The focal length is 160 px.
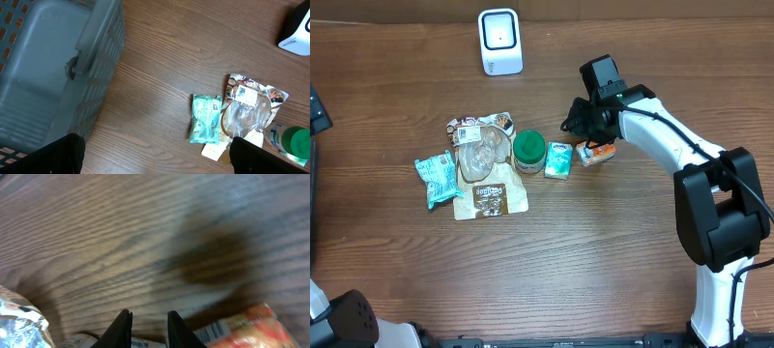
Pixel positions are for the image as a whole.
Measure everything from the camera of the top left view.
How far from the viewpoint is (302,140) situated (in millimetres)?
335

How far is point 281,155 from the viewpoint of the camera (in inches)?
16.52

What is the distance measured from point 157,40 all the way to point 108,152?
31.6 centimetres

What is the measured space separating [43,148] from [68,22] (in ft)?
1.32

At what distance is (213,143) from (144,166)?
18.5 centimetres

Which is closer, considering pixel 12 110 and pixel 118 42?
pixel 118 42

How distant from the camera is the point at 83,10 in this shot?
0.39m

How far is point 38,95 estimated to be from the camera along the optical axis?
14.61 inches

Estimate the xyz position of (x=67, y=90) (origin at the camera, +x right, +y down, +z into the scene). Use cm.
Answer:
(-9.2, 0.3, 16.2)

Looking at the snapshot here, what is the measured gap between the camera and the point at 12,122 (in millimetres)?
362

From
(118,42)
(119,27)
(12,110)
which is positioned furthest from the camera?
(12,110)

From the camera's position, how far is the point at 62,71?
0.38 m

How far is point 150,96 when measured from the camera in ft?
1.34

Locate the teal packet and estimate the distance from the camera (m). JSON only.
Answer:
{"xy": [205, 118], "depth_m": 0.389}

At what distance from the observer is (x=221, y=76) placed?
1.366 ft

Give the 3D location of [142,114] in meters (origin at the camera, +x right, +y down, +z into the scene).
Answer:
(-0.032, 0.070, 0.407)

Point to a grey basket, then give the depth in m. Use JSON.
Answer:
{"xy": [43, 72], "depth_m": 0.374}

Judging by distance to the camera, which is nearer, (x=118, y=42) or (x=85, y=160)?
(x=118, y=42)

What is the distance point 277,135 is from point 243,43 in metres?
0.24
